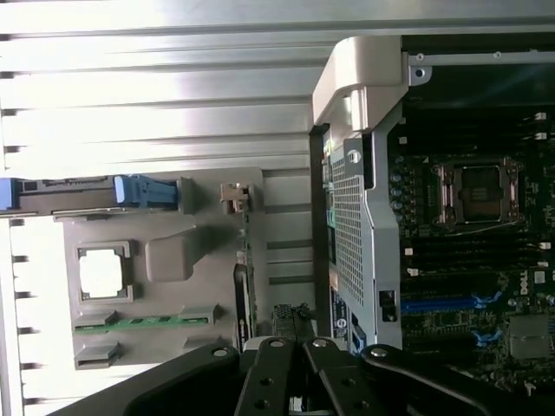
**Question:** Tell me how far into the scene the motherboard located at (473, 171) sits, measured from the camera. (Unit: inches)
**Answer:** About 14.2 in from the camera.

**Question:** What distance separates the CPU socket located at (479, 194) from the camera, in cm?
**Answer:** I'd say 36.2 cm.

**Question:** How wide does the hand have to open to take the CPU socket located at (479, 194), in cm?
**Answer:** Approximately 8.6 cm.

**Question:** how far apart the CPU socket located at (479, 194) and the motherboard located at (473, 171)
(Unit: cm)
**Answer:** That's roughly 2.6 cm.

